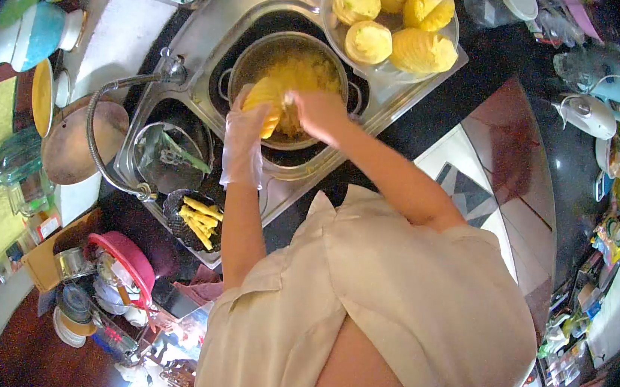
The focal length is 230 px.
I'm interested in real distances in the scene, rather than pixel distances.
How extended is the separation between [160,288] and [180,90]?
0.913 meters

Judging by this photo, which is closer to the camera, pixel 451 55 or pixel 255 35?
pixel 451 55

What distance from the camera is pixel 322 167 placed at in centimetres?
47.7

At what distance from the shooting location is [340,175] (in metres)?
0.469

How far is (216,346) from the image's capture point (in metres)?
0.200

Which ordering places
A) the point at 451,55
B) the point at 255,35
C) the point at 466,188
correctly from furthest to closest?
the point at 466,188, the point at 255,35, the point at 451,55

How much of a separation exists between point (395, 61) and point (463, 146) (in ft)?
3.546

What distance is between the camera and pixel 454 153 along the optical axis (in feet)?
3.711

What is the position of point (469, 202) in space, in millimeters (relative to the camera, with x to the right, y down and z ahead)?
(1030, 59, 1231)

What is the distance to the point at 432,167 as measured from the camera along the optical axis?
1178 mm

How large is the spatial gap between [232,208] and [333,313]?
0.841 feet

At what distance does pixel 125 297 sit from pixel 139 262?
185 mm

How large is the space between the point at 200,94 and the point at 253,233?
0.329 meters

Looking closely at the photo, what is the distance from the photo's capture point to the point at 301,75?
19.55 inches

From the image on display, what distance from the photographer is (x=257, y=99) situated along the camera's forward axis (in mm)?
410

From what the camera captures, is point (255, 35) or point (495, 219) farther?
point (495, 219)

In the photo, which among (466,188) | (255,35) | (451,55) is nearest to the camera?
(451,55)

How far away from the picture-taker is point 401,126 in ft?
1.326

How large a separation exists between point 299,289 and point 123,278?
711mm

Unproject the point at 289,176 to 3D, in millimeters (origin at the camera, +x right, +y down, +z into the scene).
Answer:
(-45, -38, 503)

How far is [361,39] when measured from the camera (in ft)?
0.819

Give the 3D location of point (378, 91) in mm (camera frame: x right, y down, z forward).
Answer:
(133, -197, 402)
